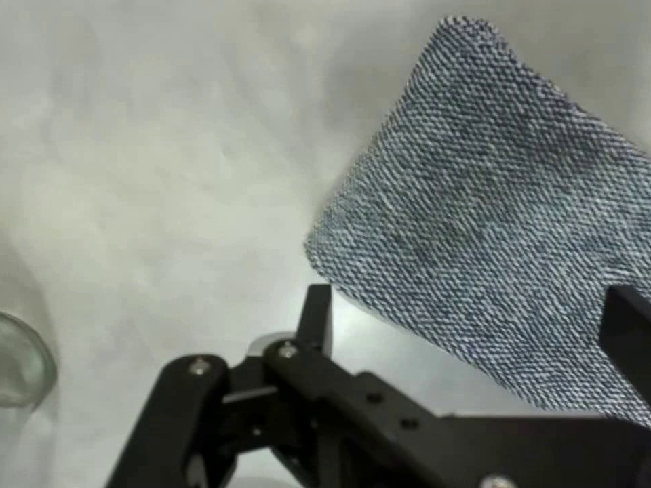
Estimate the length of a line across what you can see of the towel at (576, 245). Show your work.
Physical span ≈ 14.9 cm
Edge pixels: (480, 368), (647, 157)
Apparent span = √((647 - 480)² + (368 - 157)²) = 269 px
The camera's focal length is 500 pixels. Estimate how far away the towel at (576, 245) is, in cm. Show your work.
Distance from the camera = focal length × physical span / apparent span = 500 × 14.9 / 269 = 27.7 cm
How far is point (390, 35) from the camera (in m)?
0.28
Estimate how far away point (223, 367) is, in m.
0.11
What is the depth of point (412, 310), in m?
0.29
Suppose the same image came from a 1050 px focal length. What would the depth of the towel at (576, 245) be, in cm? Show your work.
Distance from the camera = focal length × physical span / apparent span = 1050 × 14.9 / 269 = 58.2 cm
